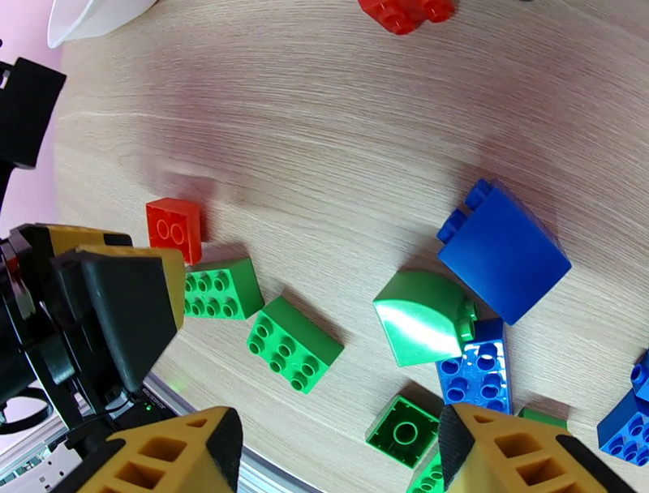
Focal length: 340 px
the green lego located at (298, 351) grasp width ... 4.7 cm
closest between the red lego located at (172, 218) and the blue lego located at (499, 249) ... the blue lego
